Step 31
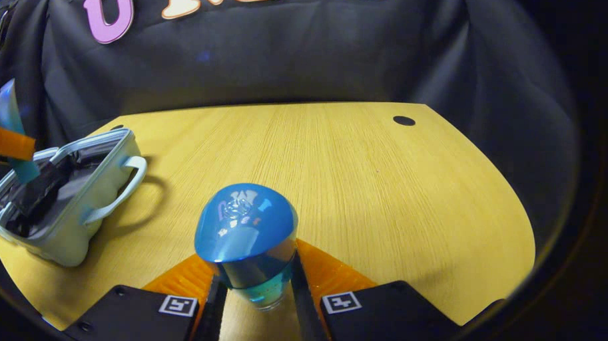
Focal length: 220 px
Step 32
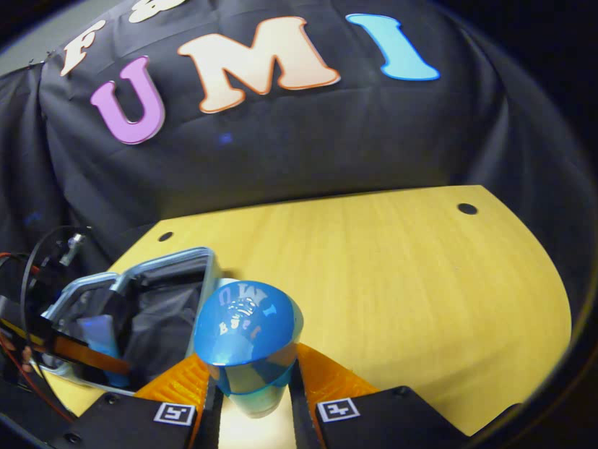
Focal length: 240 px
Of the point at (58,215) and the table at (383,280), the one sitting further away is the point at (58,215).
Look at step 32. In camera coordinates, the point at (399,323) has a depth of twenty-eight centimetres.
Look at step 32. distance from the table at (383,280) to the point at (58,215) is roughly one hundred nine centimetres
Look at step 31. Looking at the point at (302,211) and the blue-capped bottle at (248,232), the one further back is the point at (302,211).
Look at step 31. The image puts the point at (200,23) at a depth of forty centimetres.
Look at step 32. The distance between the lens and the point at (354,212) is fifty-eight centimetres.
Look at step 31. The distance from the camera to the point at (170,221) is twenty-three centimetres.
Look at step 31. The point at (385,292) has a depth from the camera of seven centimetres.
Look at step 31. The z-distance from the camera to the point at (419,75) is fifty-five centimetres.
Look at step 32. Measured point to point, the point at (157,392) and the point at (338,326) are twenty-eight centimetres apart.
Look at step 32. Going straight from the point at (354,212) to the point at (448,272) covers twenty-nine centimetres.
